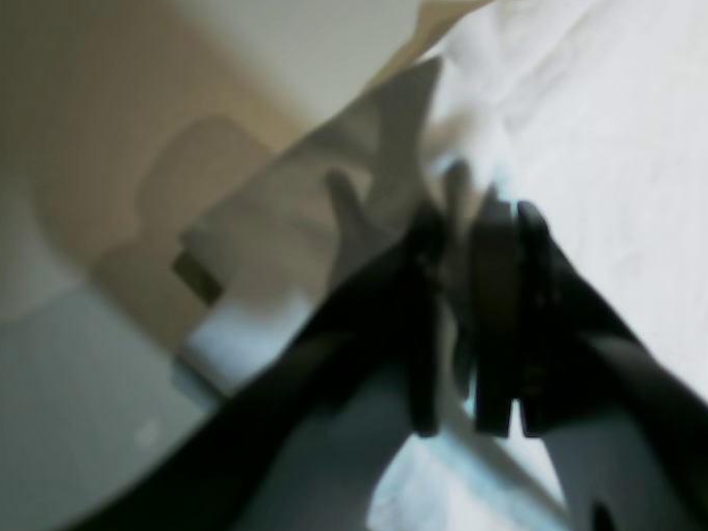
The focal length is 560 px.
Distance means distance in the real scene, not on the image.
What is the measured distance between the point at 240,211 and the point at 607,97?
0.15 metres

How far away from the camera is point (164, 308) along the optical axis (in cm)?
15.8

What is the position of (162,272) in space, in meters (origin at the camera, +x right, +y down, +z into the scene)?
(-0.048, 0.002, 0.159)

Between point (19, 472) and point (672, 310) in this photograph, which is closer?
point (19, 472)

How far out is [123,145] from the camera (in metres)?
0.16

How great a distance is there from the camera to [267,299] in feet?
0.51

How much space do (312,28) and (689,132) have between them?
0.17 m

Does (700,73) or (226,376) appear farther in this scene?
(700,73)

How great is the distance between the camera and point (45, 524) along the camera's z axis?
0.467 feet

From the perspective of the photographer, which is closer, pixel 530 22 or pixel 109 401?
pixel 109 401

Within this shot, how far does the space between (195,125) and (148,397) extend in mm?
74

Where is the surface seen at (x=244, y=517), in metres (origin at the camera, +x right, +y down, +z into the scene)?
(-0.010, 0.024, 0.057)

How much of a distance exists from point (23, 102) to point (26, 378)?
0.07 meters

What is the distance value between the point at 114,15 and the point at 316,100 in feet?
0.19

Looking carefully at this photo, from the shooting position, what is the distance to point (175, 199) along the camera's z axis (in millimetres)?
164

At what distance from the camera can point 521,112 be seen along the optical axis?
0.655ft

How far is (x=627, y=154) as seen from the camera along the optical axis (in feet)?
0.69

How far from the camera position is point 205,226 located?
0.16 m

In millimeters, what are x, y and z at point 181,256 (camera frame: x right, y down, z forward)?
(-44, -3, 161)

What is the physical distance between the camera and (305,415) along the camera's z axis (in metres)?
0.07

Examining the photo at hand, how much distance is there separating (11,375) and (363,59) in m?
0.13
